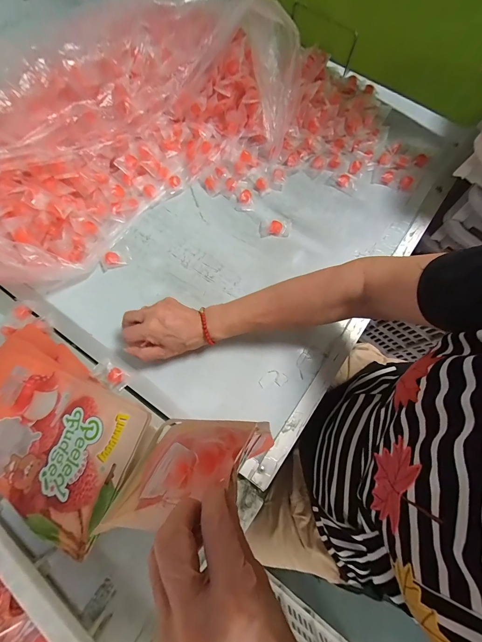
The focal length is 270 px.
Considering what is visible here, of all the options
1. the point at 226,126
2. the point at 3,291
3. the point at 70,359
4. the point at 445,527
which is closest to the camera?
the point at 445,527

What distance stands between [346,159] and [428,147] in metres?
0.202

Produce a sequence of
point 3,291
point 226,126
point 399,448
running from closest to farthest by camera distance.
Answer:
point 399,448, point 3,291, point 226,126

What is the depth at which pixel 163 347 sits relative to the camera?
0.365 meters

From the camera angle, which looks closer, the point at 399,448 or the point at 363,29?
the point at 399,448

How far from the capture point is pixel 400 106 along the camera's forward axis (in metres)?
0.604

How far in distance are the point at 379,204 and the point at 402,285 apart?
319mm

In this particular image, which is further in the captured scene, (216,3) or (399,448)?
(216,3)

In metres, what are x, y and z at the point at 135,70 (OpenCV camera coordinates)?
(-0.169, -0.402, 0.440)

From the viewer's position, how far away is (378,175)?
53.2cm

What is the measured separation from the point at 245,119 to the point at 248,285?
1.055 ft

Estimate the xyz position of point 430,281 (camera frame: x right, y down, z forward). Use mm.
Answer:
(174, -36, 253)

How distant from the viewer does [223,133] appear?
0.528 m

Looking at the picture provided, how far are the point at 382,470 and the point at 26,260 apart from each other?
525mm

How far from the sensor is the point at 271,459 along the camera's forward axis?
38.6 cm

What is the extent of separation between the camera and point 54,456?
34.1 centimetres

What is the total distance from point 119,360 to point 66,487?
0.163 meters

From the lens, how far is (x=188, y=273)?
46.1 cm

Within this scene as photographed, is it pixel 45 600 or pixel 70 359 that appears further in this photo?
pixel 70 359

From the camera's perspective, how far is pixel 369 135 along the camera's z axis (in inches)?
21.86

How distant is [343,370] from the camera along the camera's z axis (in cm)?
49.8

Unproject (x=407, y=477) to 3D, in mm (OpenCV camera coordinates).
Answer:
(144, 135, 237)

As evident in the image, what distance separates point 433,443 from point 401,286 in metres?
0.146
